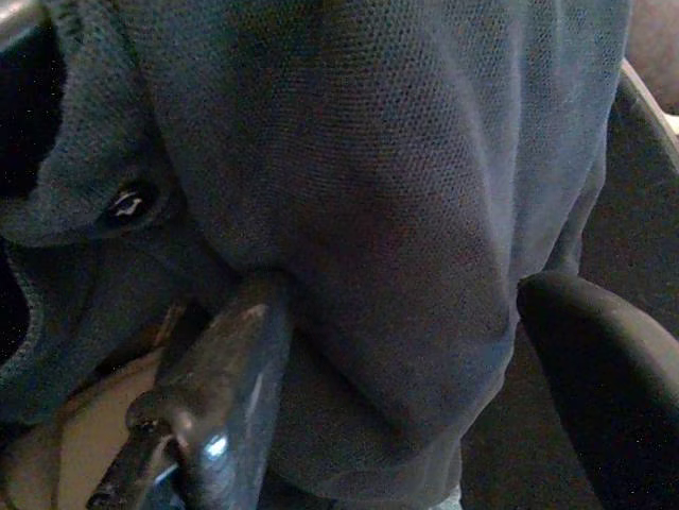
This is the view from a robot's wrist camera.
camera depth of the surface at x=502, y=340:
9.9 cm
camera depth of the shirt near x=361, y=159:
6.9 cm
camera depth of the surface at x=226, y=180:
7.9 cm
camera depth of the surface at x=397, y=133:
6.6 cm
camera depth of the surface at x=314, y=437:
11.2 cm
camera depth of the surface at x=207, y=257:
9.9 cm
